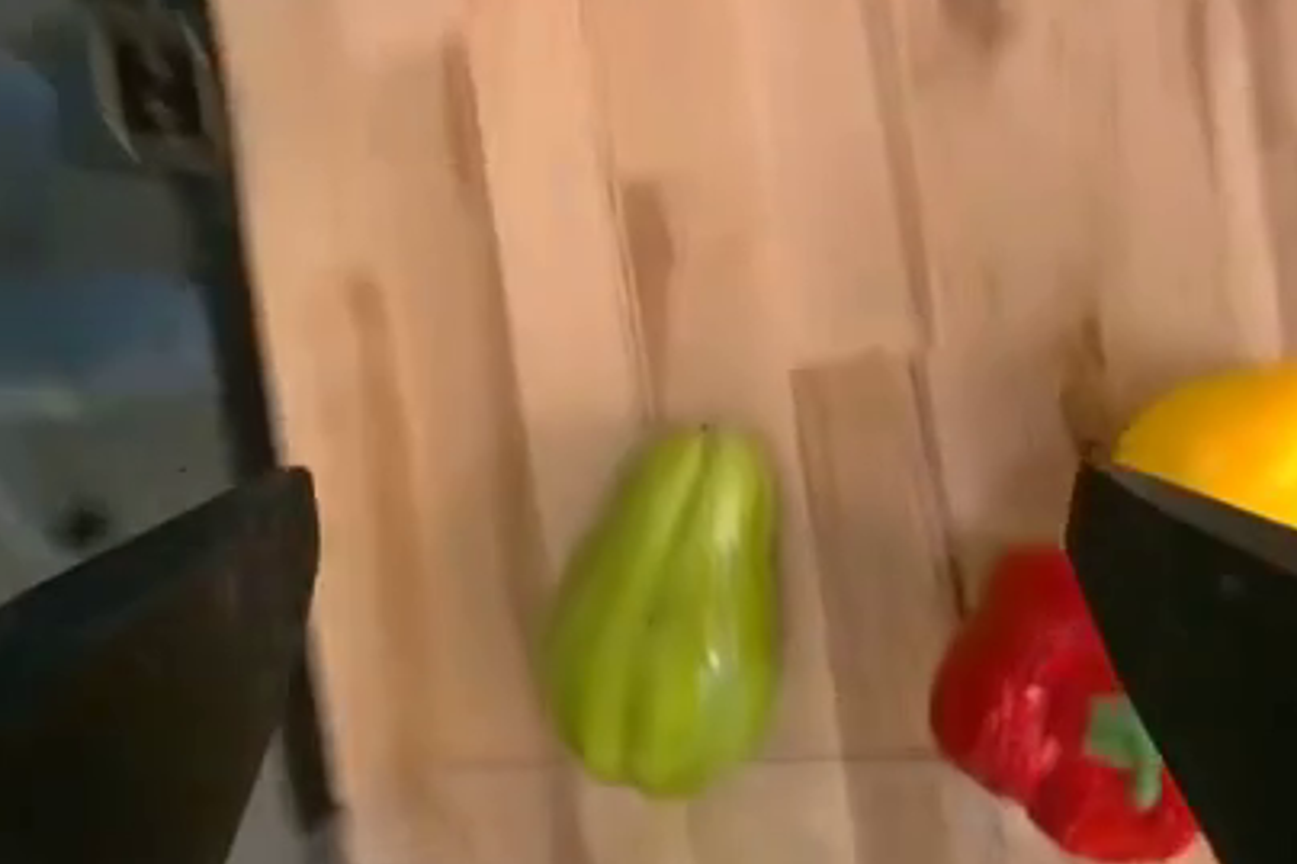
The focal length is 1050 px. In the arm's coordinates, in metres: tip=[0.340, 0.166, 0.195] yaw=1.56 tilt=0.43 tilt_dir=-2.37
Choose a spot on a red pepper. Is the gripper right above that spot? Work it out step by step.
Red pepper: at (1057, 714)
Spot straight below the gripper: (870, 356)
Offset right in the picture ≈ 0.047 m
Offset up in the picture ≈ -0.074 m
Picture right, in the arm's axes = (cos(yaw), sin(yaw)) = (cos(1.56), sin(1.56)) = (0.011, 1.000)
Picture up, in the arm's axes = (-sin(yaw), cos(yaw)) = (-1.000, 0.011)
Move = offset right × picture right + offset up × picture up = 0.047 × (0.011, 1.000) + (-0.074) × (-1.000, 0.011) = (0.075, 0.046) m
Goal = tip + move = (0.340, 0.166) + (0.075, 0.046) = (0.415, 0.212) m
Distance to move = √(0.075² + 0.046²) = 0.088 m
Lined up (within 0.02 m)? 0.088 ≥ 0.02, so no
